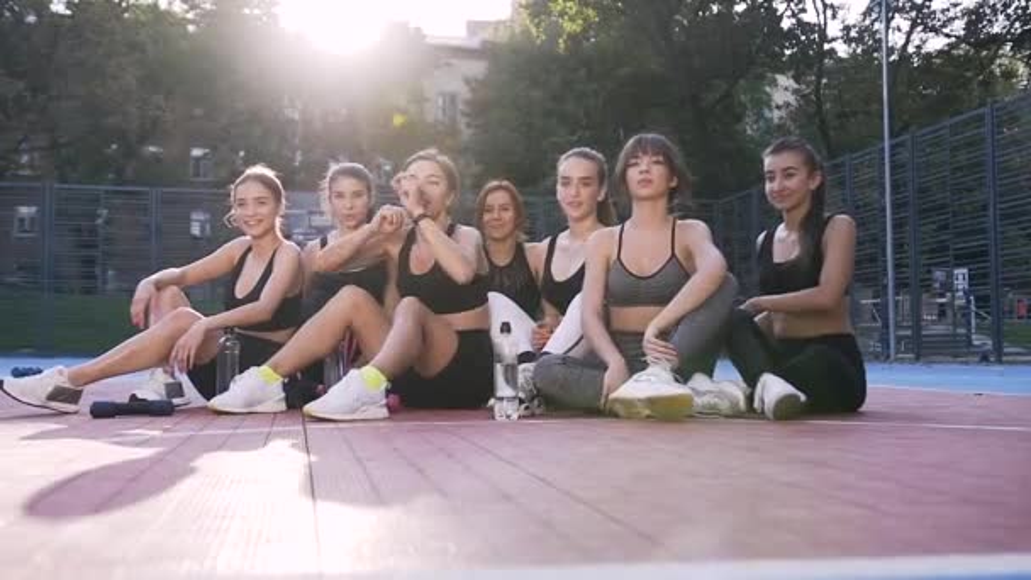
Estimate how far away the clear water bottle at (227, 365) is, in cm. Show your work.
Opposite edges: (228, 328), (224, 392)
True size across the view ≈ 25.3 cm
Size in pixels = √((228 - 224)² + (392 - 328)²) = 64 px
Focal length ≈ 1160 px
Depth = focal length × true size / size in pixels = 1160 × 25.3 / 64 = 458.6 cm
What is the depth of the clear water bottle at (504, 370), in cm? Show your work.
Opposite edges: (506, 320), (506, 420)
True size across the view ≈ 32.3 cm
Size in pixels = 420 - 320 = 100 px
Depth = focal length × true size / size in pixels = 1160 × 32.3 / 100 = 374.7 cm
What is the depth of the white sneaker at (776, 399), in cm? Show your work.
Opposite edges: (753, 397), (806, 397)
True size across the view ≈ 15.8 cm
Size in pixels = 806 - 753 = 53 px
Depth = focal length × true size / size in pixels = 1160 × 15.8 / 53 = 345.8 cm
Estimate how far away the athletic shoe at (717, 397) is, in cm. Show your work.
Opposite edges: (690, 389), (747, 389)
True size across the view ≈ 18.1 cm
Size in pixels = 747 - 690 = 57 px
Depth = focal length × true size / size in pixels = 1160 × 18.1 / 57 = 368.4 cm
